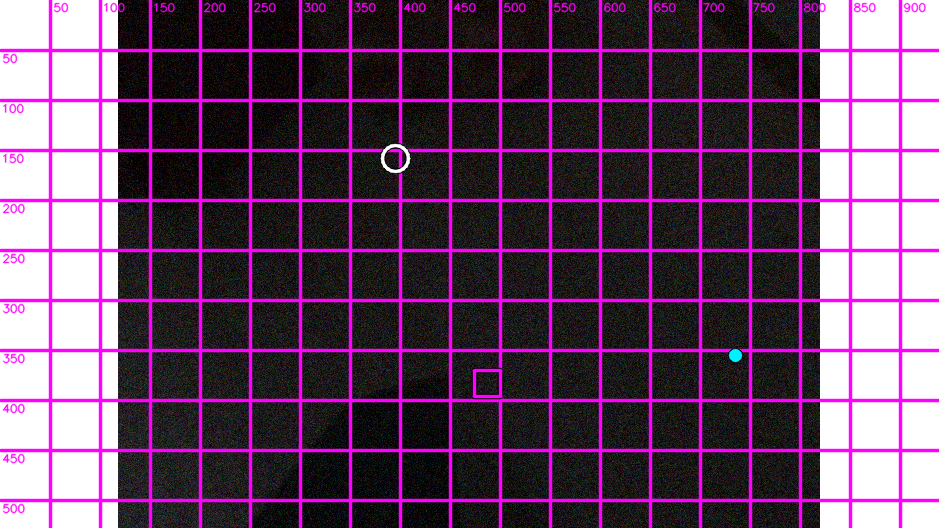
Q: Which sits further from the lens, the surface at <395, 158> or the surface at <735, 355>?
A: The surface at <395, 158>
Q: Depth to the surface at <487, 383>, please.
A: 121mm
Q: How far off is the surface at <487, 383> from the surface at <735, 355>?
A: 30mm
